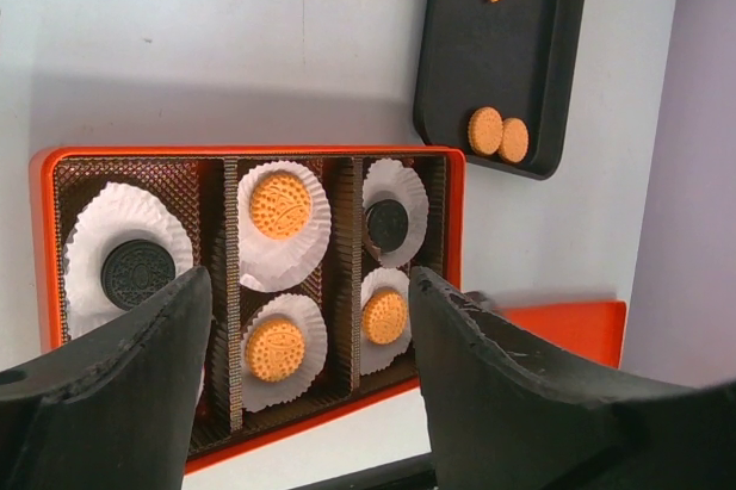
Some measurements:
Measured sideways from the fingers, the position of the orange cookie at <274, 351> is 2.8 centimetres left.
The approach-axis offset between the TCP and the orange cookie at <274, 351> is 8.7 centimetres.
